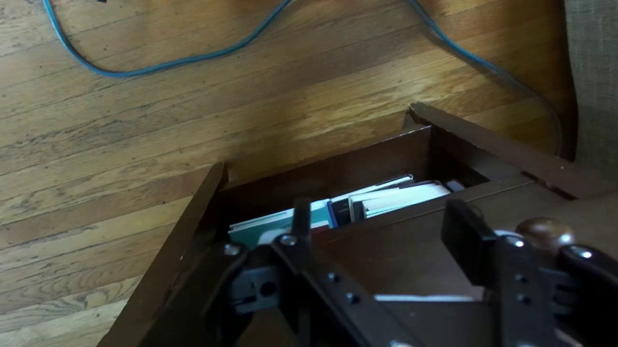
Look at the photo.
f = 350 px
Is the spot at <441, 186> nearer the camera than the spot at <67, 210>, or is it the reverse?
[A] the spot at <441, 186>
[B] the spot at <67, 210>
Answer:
[A]
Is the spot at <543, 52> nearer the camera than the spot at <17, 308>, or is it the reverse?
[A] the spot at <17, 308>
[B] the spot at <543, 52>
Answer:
[B]
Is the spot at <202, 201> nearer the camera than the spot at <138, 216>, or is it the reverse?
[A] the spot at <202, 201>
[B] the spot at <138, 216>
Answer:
[A]
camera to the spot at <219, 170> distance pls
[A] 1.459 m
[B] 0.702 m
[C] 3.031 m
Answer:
[B]
